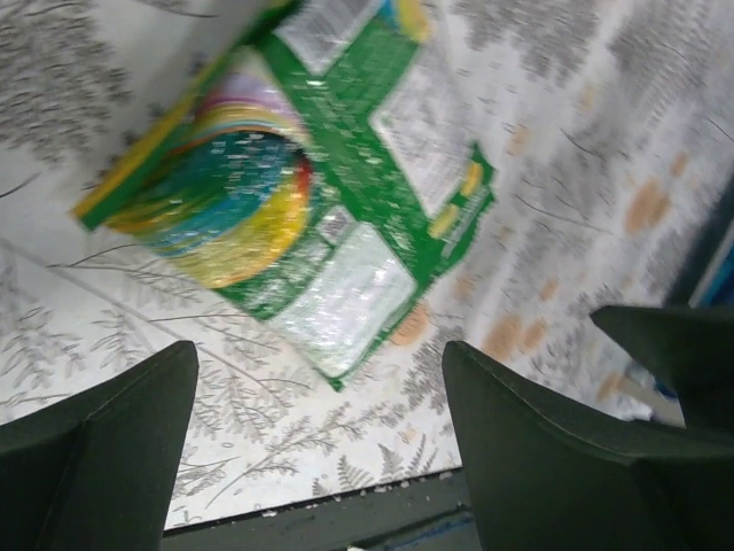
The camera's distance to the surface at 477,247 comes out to 0.29 meters.
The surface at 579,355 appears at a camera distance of 0.45 meters.
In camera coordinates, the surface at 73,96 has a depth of 0.13 meters.
